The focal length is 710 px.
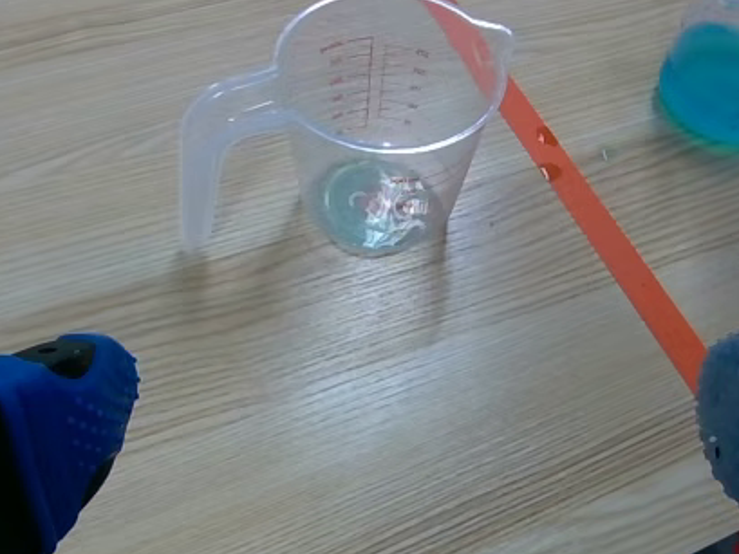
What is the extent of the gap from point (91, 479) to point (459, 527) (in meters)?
0.211

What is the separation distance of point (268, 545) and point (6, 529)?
203mm

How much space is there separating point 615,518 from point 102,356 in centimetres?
25.1

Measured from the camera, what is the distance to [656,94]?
424 mm

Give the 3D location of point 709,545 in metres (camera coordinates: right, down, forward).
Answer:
(0.141, 0.112, 0.286)

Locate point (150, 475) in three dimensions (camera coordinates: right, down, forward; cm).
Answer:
(-9.0, 8.2, 28.4)

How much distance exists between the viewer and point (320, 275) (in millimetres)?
342

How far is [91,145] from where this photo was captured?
14.80 inches

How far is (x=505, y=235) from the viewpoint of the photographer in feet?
1.185

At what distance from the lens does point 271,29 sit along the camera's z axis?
43.3 cm

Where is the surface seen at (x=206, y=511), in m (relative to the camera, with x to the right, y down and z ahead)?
(-0.065, 0.095, 0.278)

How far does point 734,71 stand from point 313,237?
0.752 feet

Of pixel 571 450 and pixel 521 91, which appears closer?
pixel 571 450

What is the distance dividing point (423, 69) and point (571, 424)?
0.568 ft

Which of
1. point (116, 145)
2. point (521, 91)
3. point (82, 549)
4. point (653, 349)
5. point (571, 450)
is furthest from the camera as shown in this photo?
point (521, 91)

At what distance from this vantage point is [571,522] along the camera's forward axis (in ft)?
0.936

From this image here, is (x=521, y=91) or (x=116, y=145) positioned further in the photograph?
(x=521, y=91)

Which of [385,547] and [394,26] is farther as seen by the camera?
[394,26]

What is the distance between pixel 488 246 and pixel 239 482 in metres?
0.167

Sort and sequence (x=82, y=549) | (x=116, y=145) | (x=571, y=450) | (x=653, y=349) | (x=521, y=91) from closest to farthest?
(x=82, y=549), (x=571, y=450), (x=653, y=349), (x=116, y=145), (x=521, y=91)

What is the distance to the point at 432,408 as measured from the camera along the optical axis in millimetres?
309

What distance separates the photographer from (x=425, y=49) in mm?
323

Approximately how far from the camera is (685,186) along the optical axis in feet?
1.269
